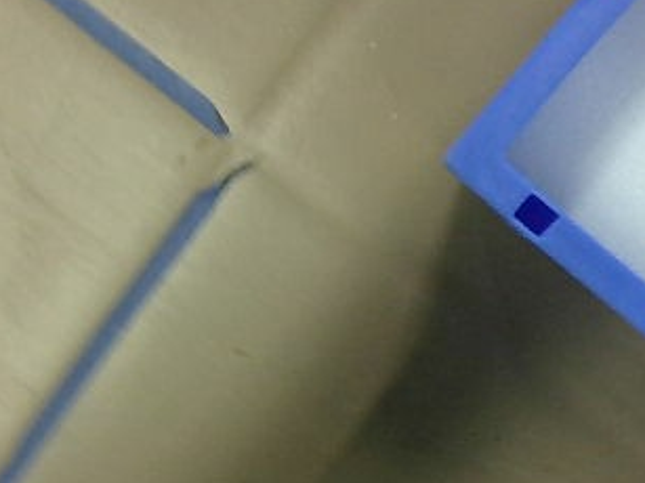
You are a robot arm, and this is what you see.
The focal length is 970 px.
In this image, the depth of the spot at [402, 456] is roughly 422 millimeters.
The distance separating the spot at [322, 3] and the spot at [547, 379] is roughly 183 millimeters.
From where the picture was taken, the spot at [322, 3] is about 400 millimeters away.
